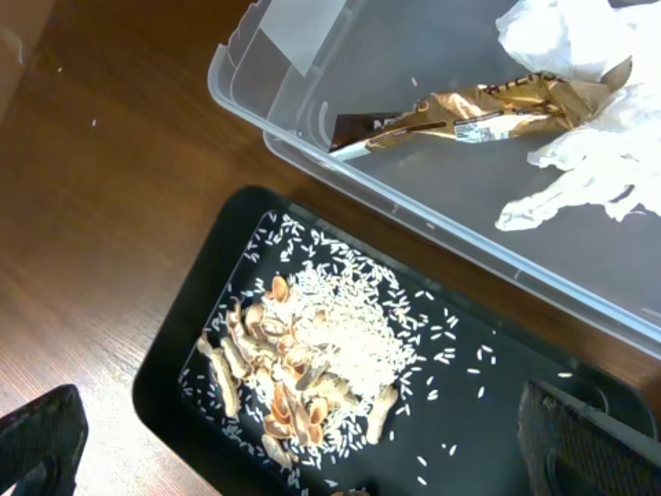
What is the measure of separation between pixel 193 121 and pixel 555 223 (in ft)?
0.92

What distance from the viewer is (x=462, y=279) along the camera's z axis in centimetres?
29.1

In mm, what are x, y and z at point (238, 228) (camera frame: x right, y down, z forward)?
(-67, -14, 323)

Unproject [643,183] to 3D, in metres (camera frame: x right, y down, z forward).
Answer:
(0.161, -0.033, 0.238)

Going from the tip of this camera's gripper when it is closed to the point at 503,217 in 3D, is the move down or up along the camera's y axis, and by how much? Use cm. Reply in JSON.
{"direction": "up", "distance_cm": 5.2}

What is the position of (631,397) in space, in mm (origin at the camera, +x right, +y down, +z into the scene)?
(145, 72, 223)

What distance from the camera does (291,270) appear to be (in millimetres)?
324

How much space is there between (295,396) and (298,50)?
0.23 meters

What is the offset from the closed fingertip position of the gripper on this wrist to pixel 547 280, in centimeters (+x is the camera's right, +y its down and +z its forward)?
(9.3, -2.1, 8.9)

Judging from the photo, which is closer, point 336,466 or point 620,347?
point 620,347

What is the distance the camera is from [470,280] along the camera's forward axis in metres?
0.29

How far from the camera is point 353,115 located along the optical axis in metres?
0.29

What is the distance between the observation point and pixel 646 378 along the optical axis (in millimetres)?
255

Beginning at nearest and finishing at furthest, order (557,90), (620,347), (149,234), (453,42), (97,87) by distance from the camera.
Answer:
(557,90), (620,347), (453,42), (149,234), (97,87)

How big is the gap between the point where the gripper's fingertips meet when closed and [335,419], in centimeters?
22.4

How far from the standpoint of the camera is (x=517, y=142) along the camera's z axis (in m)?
0.28

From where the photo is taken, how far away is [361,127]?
11.23 inches

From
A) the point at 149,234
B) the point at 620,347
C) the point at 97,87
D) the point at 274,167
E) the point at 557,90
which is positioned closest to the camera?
the point at 557,90

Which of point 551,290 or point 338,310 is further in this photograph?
point 338,310

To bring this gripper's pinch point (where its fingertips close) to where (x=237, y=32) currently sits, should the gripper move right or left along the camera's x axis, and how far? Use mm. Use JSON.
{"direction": "left", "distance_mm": 45}

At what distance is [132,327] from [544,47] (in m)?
0.36

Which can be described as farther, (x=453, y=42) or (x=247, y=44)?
(x=453, y=42)

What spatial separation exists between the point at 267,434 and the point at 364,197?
0.18 m

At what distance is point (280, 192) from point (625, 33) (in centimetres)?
22.4

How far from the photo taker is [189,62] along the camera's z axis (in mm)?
375

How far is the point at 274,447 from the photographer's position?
12.37 inches

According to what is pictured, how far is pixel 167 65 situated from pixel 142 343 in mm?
241
